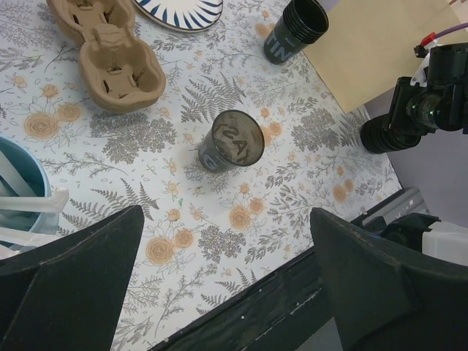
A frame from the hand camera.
The left/right gap between the gripper fingers and the light-blue cup at (22, 159) measures 184 millimeters to the left.
The forward distance from the fingertips along the approach axis to the light-blue cup at (22, 159) is 93 millimeters.
